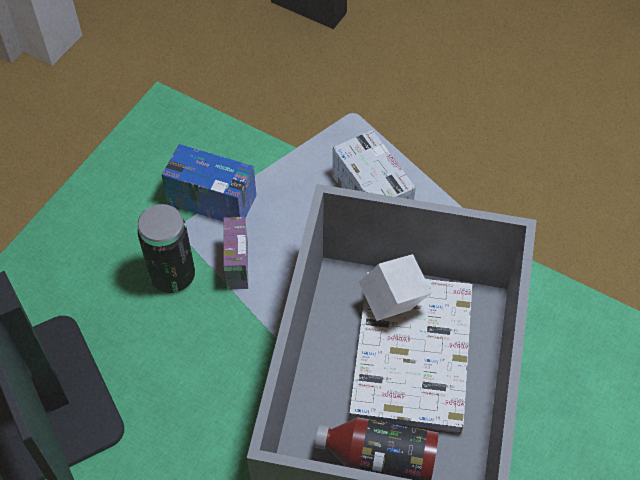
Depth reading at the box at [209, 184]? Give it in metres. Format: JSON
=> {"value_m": 1.51}
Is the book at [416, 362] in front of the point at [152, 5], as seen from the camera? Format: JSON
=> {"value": true}
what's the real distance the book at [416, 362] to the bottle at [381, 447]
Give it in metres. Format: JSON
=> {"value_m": 0.16}
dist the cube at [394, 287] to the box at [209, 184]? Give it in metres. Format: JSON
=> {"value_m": 0.33}
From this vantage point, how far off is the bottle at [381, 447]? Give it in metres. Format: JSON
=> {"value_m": 1.30}
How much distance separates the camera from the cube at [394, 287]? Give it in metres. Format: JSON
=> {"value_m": 1.38}
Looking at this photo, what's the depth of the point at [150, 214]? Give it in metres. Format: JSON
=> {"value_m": 1.41}
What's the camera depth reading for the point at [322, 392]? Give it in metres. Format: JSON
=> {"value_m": 1.41}
